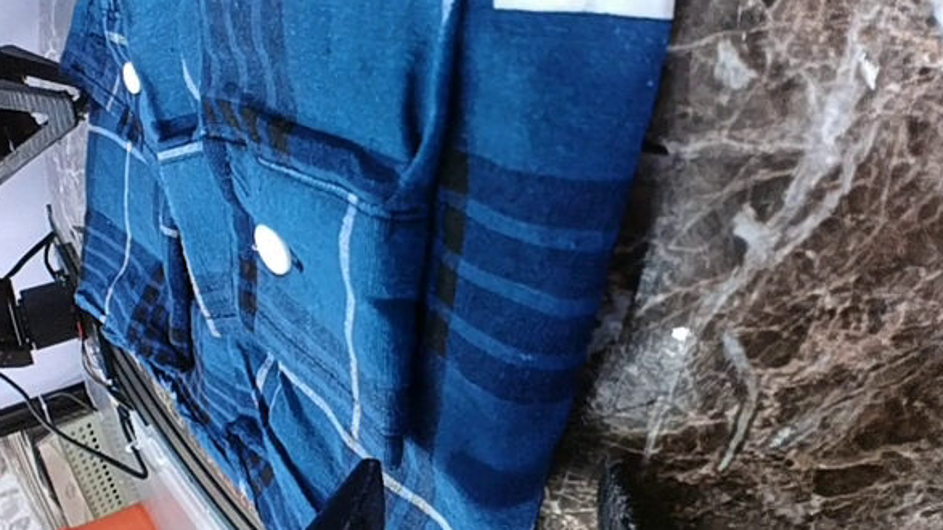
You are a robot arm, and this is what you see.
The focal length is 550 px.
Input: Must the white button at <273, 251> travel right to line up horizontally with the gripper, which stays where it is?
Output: Yes.
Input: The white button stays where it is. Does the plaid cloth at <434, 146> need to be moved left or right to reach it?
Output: Left.
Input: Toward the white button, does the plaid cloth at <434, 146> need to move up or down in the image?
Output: Down.
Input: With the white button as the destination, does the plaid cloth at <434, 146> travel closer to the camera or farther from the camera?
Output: Farther.
